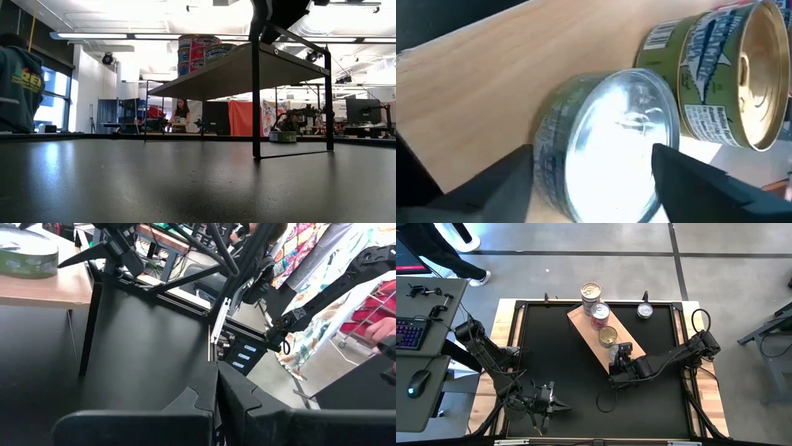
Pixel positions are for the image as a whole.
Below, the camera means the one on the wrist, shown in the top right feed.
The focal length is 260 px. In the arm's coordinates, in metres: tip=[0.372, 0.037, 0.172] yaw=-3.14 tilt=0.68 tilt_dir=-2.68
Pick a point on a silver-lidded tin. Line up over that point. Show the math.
Silver-lidded tin: pixel (610, 153)
Going straight down, the gripper lands at: (589, 153)
Offset right in the picture ≈ 0.013 m
Offset up in the picture ≈ -0.002 m
Picture right, in the arm's axes = (cos(yaw), sin(yaw)) = (cos(-3.14), sin(-3.14)) = (-1.000, -0.002)
Picture up, in the arm's axes = (-sin(yaw), cos(yaw)) = (0.002, -1.000)
Move = offset right × picture right + offset up × picture up = 0.013 × (-1.000, -0.002) + (-0.002) × (0.002, -1.000) = (-0.013, 0.002) m
Target = tip + move = (0.372, 0.037) + (-0.013, 0.002) = (0.359, 0.039) m
Distance to move = √((-0.013)² + 0.002²) = 0.013 m
Already lined up (within 0.02 m)? 0.013 < 0.02, so yes
